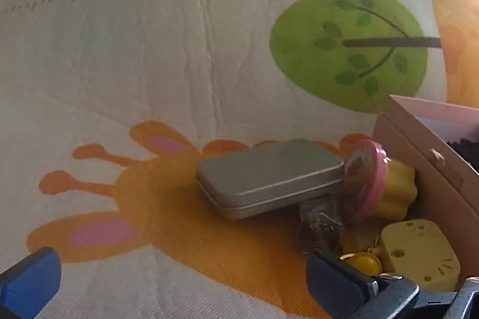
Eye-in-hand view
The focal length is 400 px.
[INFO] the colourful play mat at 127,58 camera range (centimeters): 37.5
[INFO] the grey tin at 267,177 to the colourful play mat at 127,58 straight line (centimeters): 19.8
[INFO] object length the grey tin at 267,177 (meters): 0.093
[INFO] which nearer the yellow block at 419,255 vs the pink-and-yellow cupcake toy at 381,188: yellow block
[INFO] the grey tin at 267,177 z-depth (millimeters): 243
